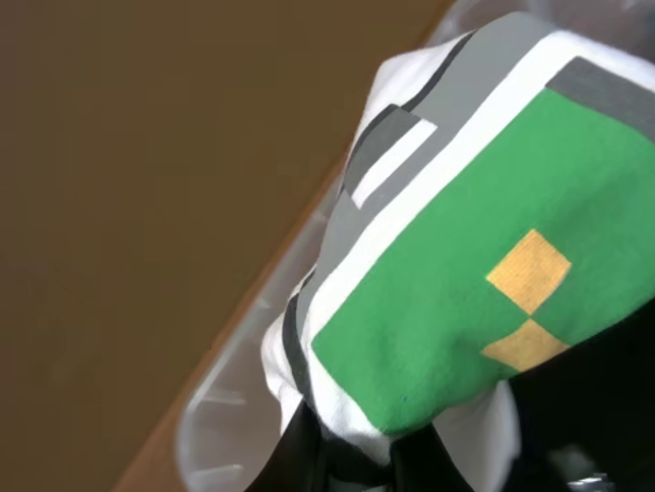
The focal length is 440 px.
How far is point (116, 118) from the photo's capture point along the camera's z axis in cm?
28.6

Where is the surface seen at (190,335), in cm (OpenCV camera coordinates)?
(-12.5, 8.2, 41.9)

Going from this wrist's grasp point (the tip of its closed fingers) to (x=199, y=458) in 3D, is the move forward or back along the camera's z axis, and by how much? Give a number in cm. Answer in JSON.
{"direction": "forward", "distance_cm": 12.4}

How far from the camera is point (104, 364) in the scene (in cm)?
37.8

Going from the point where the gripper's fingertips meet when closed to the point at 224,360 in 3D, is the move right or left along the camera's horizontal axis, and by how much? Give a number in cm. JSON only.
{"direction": "left", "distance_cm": 5.9}

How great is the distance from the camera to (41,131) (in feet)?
0.873

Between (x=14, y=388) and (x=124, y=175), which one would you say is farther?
(x=14, y=388)

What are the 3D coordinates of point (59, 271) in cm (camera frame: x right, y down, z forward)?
(-18.1, 1.7, 31.5)

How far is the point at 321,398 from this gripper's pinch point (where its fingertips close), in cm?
2.7

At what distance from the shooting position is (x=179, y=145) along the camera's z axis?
31.9 cm

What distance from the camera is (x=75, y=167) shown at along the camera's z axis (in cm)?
28.6

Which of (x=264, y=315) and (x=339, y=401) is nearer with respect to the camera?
(x=339, y=401)

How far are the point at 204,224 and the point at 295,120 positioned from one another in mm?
112

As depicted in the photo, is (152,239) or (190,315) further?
(190,315)

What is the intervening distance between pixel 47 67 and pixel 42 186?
0.230 feet

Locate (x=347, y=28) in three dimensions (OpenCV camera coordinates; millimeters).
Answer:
(16, -172, 350)

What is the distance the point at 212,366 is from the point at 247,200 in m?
0.179

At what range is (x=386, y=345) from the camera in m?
0.068

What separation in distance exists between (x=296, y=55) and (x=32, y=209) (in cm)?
20.5

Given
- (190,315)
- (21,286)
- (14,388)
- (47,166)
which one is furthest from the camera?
(190,315)

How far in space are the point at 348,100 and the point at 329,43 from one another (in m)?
0.056

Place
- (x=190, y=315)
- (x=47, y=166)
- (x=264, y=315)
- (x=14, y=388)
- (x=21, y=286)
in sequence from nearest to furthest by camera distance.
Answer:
(x=264, y=315) → (x=47, y=166) → (x=21, y=286) → (x=14, y=388) → (x=190, y=315)

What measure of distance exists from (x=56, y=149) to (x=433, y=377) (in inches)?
11.17

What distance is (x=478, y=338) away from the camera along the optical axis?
6.6 centimetres

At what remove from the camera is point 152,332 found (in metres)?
0.392

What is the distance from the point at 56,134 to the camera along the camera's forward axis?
0.271 meters

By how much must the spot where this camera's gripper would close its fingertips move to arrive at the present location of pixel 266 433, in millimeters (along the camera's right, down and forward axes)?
(-40, 69, 151)
